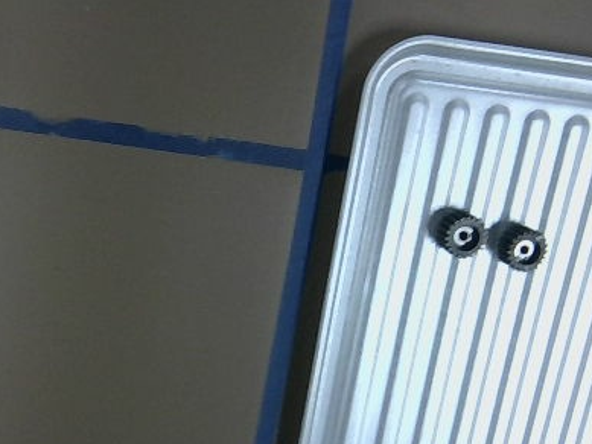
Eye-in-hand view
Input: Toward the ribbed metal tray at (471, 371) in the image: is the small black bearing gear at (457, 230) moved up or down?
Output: down
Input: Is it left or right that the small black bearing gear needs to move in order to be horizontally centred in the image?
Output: left
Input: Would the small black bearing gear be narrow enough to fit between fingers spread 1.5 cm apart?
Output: no
